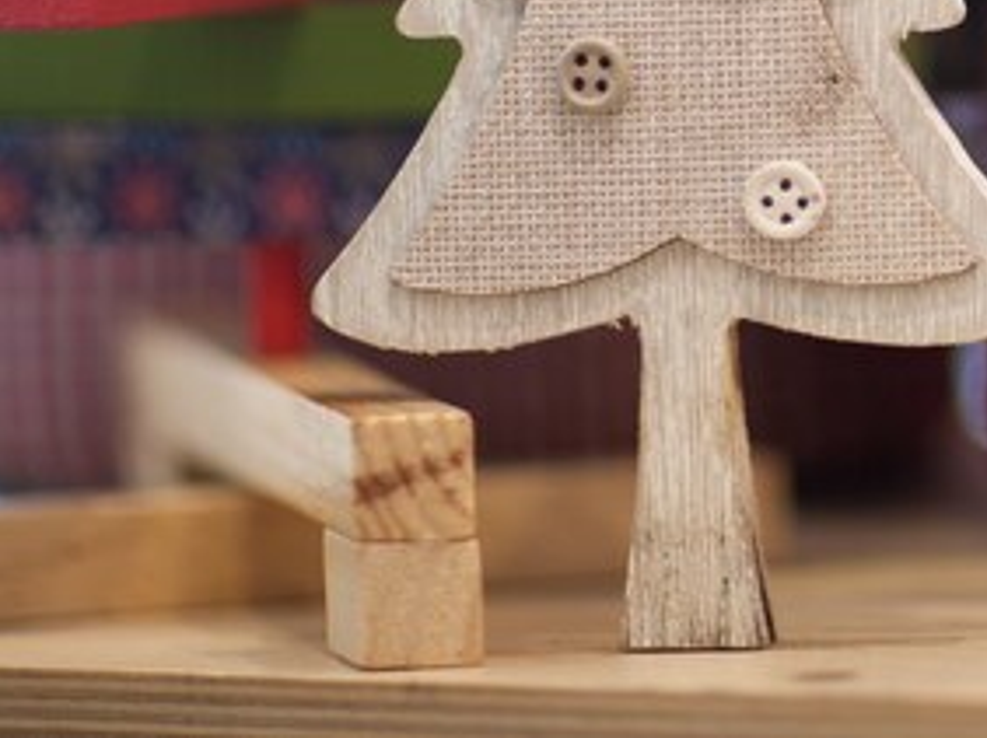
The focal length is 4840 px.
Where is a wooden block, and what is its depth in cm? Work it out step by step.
Location: (302, 435)
Edges: (127, 379), (470, 491)
Span in the image = sqrt((470 - 127)^2 + (491 - 379)^2) = 361 px
Actual span ≈ 4.6 cm
Depth = focal length * actual span / span in the image = 4840 * 4.6 / 361 = 61.7 cm
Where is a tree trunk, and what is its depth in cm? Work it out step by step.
Location: (694, 494)
Edges: (684, 299), (701, 645)
Span in the image = sqrt((701 - 684)^2 + (645 - 299)^2) = 346 px
Actual span ≈ 4.2 cm
Depth = focal length * actual span / span in the image = 4840 * 4.2 / 346 = 58.8 cm
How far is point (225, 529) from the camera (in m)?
0.674
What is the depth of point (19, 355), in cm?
74.6
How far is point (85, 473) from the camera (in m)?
0.748
